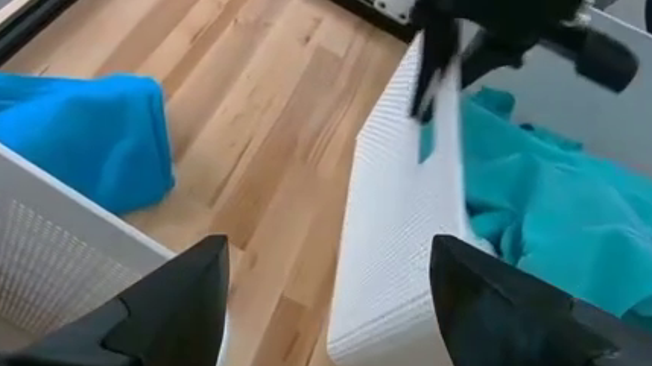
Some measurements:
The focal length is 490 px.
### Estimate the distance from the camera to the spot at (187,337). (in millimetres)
74

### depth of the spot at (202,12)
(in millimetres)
557

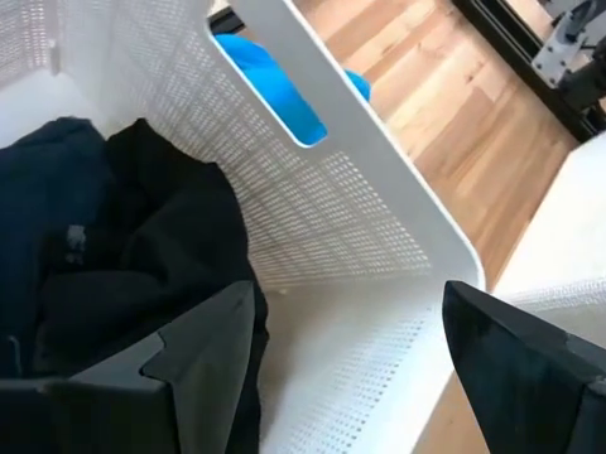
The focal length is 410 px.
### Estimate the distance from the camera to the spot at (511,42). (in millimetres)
610

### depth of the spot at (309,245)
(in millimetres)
280

